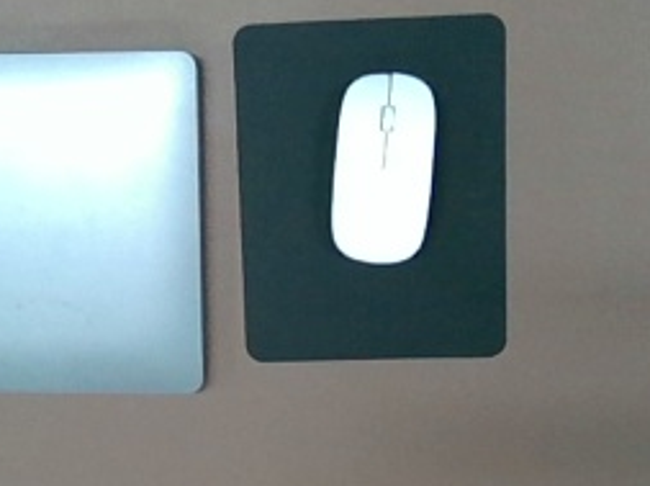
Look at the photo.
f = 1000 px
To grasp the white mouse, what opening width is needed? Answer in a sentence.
That'd be about 59 mm.
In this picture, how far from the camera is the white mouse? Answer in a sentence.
I'd say 596 mm.
